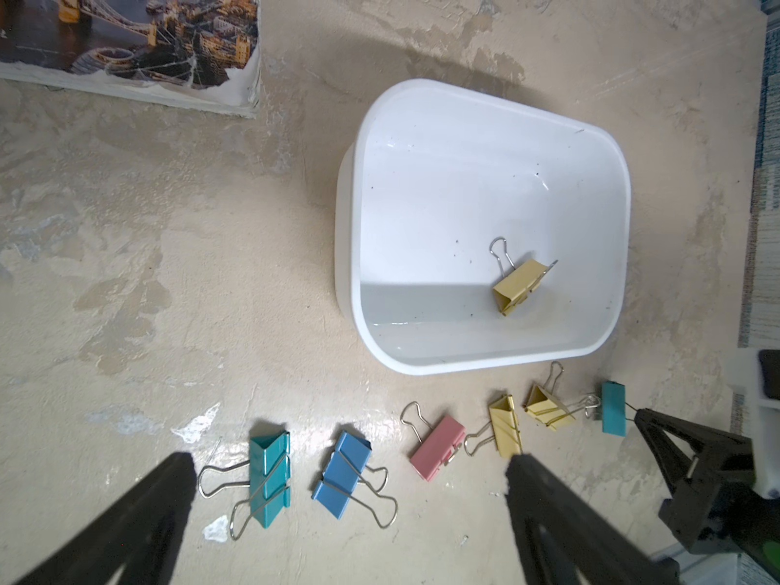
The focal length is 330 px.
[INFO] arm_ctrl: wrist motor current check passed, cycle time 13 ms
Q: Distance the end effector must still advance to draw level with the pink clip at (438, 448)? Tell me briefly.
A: Around 12 cm to go.
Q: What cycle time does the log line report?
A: The log line reports a cycle time of 13 ms.
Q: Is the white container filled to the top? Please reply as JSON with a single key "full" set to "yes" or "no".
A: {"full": "no"}
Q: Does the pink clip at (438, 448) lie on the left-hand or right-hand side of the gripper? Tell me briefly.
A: Hmm, right.
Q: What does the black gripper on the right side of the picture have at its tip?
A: It has a teal binder clip at its tip.
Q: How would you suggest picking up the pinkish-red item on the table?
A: Pinch its sides gently.
